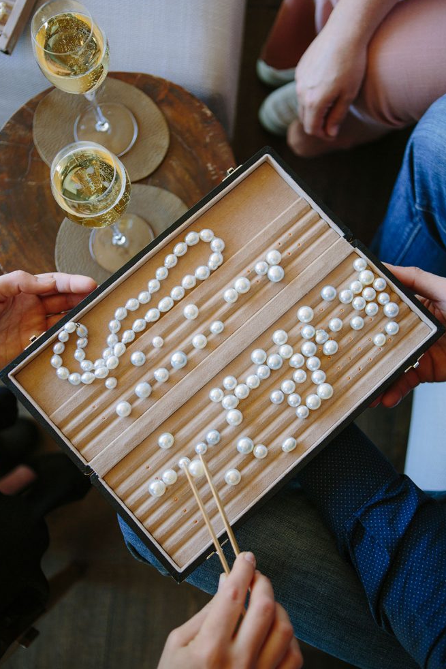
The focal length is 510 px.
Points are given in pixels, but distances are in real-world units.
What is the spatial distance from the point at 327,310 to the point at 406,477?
35 cm

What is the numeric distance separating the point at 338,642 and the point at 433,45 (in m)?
0.99

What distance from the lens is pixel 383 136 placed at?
1.37 meters

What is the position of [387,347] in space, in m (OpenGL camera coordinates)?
(0.20, -0.02, -0.62)

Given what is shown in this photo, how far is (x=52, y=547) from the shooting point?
125 centimetres

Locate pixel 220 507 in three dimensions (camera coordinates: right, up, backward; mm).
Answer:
(-2, -179, -531)

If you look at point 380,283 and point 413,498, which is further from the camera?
point 413,498

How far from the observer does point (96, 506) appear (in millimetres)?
1261

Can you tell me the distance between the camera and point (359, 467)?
31.5 inches

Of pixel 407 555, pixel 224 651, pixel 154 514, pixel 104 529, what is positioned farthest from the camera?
pixel 104 529

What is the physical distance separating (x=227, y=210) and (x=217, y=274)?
3.3 inches

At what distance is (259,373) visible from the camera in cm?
61

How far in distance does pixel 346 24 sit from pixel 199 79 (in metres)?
0.28

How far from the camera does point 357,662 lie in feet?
2.67

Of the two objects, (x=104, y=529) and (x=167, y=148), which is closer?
(x=167, y=148)

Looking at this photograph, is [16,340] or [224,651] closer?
[224,651]

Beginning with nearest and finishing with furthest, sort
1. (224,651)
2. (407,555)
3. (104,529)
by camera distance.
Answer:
1. (224,651)
2. (407,555)
3. (104,529)

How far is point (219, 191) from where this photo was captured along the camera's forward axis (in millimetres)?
640

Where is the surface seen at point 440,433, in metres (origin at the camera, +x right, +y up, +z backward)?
(0.40, -0.18, -0.94)

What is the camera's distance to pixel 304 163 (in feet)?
4.51

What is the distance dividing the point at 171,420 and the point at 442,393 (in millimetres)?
592

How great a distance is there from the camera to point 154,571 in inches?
48.6

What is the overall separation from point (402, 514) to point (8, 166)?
832 millimetres
